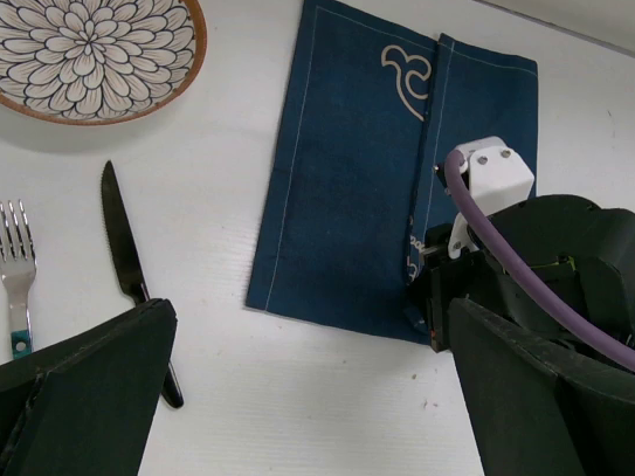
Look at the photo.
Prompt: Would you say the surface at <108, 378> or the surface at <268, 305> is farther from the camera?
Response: The surface at <268, 305>.

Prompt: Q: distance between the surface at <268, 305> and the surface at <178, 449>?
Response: 133 mm.

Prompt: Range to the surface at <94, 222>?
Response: 382 mm.

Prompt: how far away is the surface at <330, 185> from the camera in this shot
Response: 456 mm.

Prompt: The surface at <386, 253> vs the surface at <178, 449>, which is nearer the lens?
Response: The surface at <178, 449>.

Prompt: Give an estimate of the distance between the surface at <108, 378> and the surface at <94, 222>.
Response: 311 mm.

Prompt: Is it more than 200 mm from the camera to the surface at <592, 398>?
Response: No.

